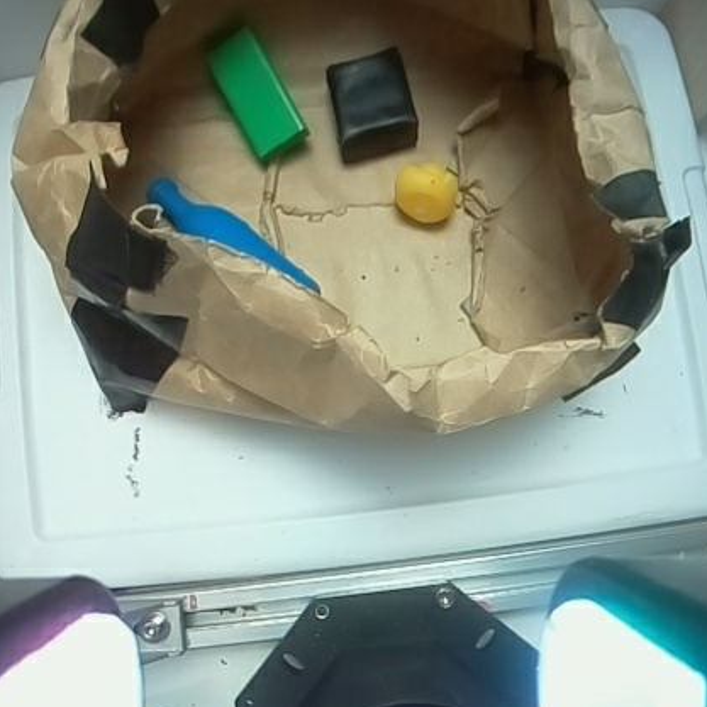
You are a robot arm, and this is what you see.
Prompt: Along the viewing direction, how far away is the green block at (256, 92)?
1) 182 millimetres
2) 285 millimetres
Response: 2)

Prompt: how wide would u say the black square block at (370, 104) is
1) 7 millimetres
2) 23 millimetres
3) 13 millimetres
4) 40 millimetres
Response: 4)

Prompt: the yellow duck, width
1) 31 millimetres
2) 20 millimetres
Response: 1)

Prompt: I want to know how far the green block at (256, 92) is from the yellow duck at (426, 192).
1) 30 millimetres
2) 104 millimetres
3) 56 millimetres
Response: 2)

